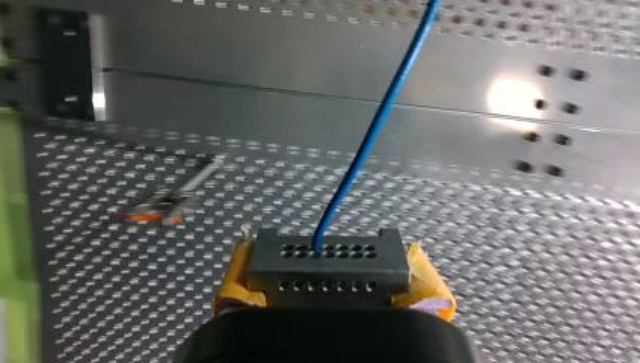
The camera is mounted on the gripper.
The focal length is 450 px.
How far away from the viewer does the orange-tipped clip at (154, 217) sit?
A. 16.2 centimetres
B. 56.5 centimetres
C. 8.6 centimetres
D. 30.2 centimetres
D.
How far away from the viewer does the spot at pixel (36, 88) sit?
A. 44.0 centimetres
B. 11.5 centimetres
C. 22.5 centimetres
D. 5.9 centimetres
A.
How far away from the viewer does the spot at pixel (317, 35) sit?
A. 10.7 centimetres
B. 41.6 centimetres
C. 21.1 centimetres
B.
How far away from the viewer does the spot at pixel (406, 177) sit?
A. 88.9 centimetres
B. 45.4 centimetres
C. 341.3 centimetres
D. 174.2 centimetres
B.
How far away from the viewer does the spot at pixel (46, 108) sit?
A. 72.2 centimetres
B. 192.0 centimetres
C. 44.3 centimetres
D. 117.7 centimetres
C.
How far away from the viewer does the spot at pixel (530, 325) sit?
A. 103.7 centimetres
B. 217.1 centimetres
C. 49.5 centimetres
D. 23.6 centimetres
C.
